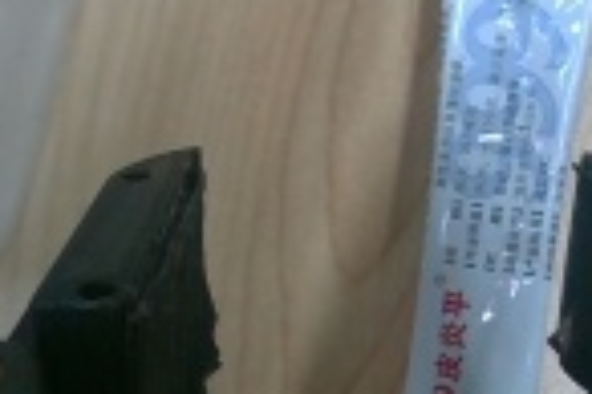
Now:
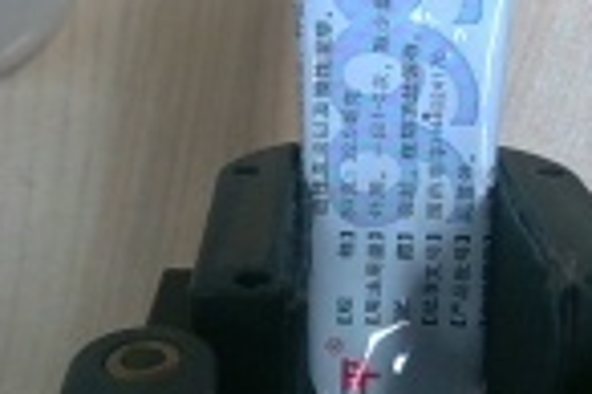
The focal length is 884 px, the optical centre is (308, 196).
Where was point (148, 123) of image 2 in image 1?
hidden
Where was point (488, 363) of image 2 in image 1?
on the gripper
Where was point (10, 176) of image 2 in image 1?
out of view
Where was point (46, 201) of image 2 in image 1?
out of view
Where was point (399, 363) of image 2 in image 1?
moved
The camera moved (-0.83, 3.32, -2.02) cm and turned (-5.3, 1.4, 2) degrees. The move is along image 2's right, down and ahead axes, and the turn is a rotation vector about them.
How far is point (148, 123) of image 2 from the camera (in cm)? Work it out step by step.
Same point in image 1: hidden, so can't triangulate
Depth: about 18.0 cm
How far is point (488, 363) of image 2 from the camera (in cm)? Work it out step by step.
Same point in image 1: it moves with the camera, so can't triangulate
Depth: about 9.7 cm
